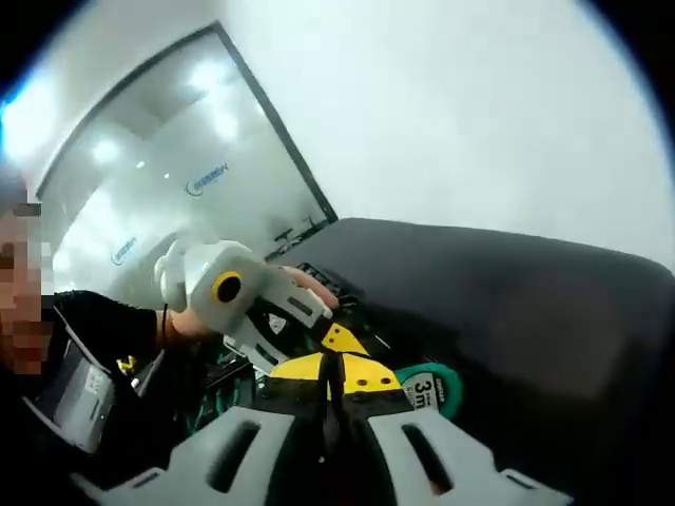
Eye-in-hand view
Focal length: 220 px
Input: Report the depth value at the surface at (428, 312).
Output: 24.2 cm.
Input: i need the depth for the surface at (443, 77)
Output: 22.2 cm.
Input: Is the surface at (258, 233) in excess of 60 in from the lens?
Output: No.
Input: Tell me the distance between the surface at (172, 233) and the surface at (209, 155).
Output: 43.9 cm.
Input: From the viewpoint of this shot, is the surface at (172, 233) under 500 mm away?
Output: No.
